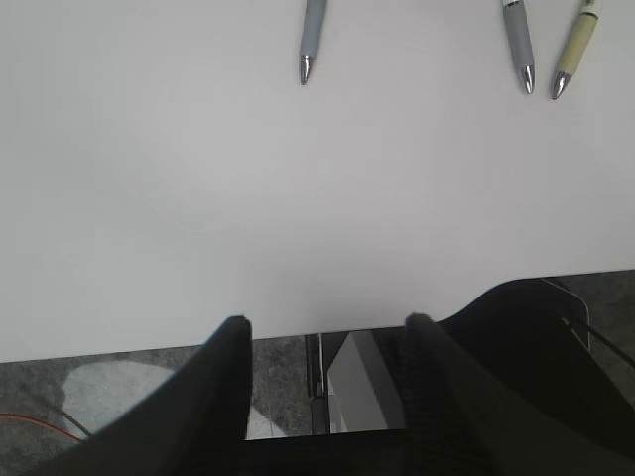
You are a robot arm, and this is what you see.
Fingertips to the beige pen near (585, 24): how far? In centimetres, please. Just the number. 29.1
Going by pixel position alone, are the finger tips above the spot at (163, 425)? yes
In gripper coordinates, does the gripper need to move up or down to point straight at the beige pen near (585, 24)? up
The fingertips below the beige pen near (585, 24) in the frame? yes
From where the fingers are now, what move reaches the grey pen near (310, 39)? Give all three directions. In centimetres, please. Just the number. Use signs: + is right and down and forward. (-0.9, -7.0, 21.6)
